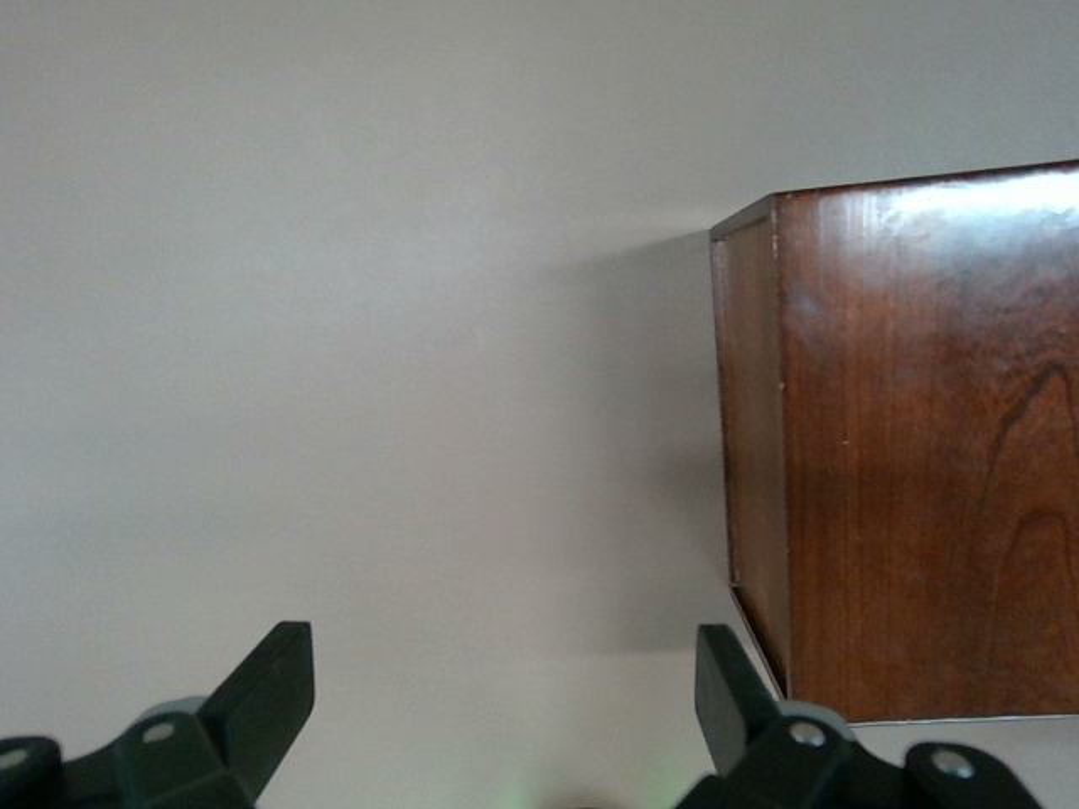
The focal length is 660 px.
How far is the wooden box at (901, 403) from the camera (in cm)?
41.4
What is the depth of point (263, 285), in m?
0.622
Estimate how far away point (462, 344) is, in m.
0.616
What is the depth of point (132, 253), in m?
0.625
